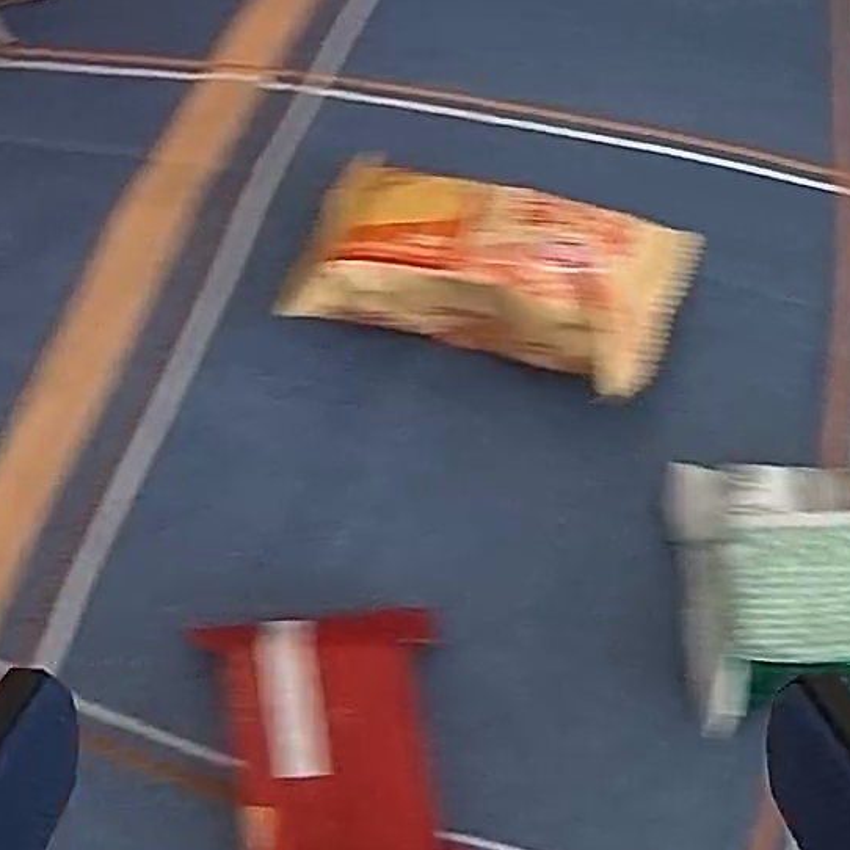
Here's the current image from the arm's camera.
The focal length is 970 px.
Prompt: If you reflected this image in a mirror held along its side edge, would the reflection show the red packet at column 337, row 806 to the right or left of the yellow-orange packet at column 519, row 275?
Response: Right.

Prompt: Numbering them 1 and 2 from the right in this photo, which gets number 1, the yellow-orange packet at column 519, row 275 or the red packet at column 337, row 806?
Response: The yellow-orange packet.

